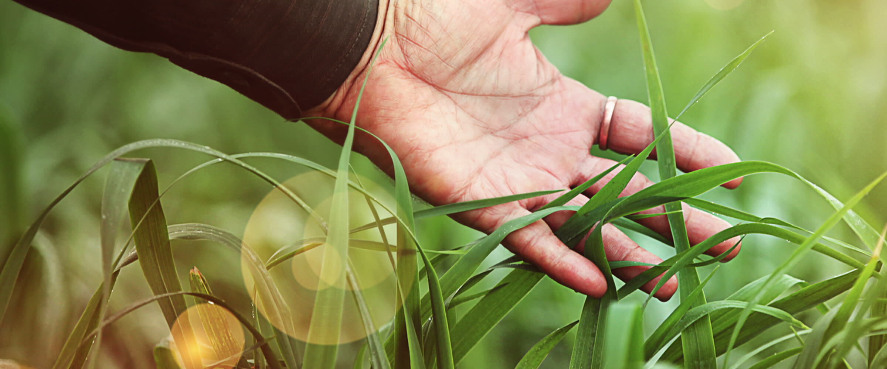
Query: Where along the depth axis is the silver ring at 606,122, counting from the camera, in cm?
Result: ~21.8 centimeters.
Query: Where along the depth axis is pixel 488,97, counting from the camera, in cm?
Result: ~22.4 centimeters.
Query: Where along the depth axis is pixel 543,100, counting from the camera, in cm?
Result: ~22.7 centimeters.
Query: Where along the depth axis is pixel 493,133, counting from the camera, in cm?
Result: ~22.0 centimeters.
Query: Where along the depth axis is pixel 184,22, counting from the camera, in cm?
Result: ~17.1 centimeters.
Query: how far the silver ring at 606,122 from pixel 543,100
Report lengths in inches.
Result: ~1.0 inches.
